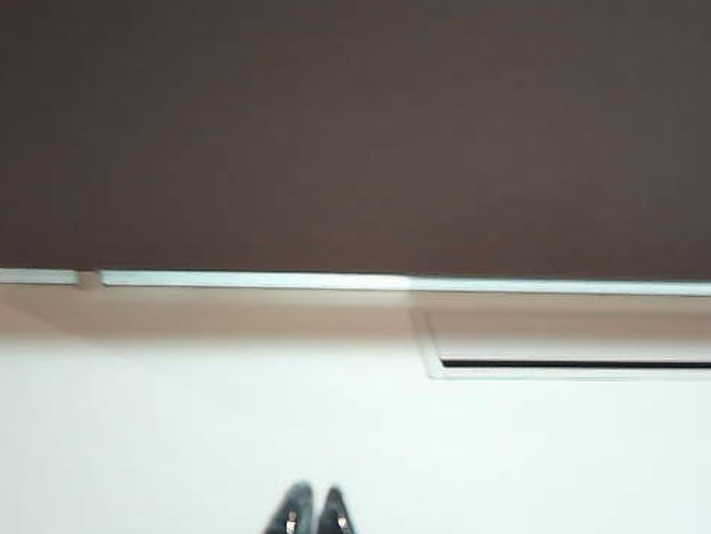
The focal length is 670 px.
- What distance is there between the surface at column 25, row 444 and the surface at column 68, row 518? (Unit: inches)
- 3.2 inches.
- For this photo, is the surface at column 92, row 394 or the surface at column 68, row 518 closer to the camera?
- The surface at column 68, row 518.
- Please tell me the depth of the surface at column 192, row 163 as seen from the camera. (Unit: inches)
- 23.3 inches.
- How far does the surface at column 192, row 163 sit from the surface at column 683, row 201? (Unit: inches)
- 18.2 inches.
